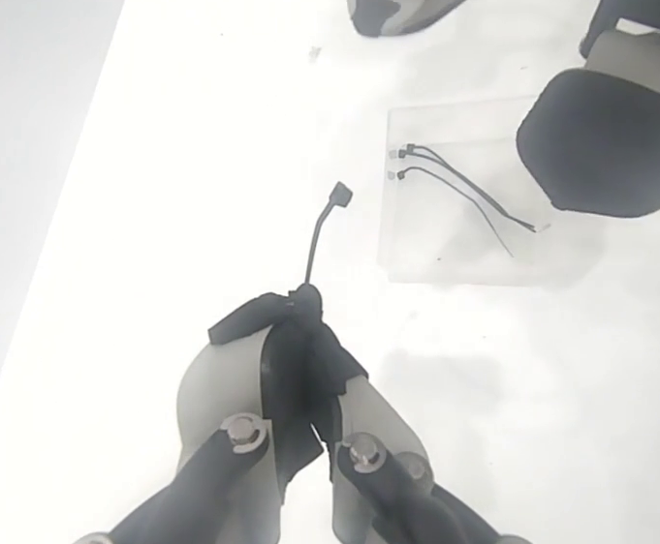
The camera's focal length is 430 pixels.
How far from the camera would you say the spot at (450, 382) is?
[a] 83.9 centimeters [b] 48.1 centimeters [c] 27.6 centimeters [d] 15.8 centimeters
c

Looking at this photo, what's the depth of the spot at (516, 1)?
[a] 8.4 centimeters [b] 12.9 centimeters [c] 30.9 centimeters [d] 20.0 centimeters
c

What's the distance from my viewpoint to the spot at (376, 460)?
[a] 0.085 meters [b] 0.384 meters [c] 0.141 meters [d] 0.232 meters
a

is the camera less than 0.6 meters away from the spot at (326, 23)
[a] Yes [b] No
a

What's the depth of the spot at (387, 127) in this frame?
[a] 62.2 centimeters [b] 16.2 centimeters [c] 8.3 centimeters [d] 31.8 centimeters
d

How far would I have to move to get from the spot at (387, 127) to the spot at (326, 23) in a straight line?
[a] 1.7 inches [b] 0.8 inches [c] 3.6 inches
c

